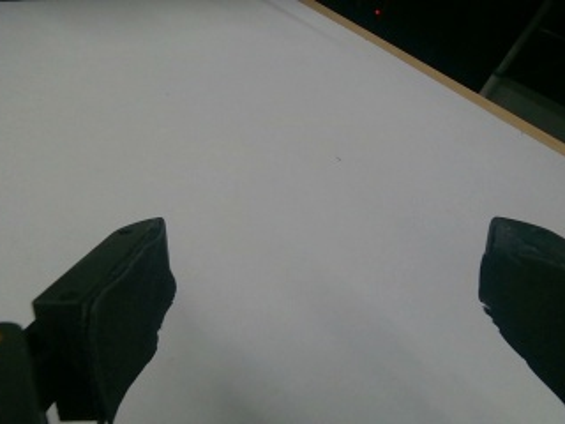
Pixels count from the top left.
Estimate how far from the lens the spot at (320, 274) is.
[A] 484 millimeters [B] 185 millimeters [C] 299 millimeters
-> B
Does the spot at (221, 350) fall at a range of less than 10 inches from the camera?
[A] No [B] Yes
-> B
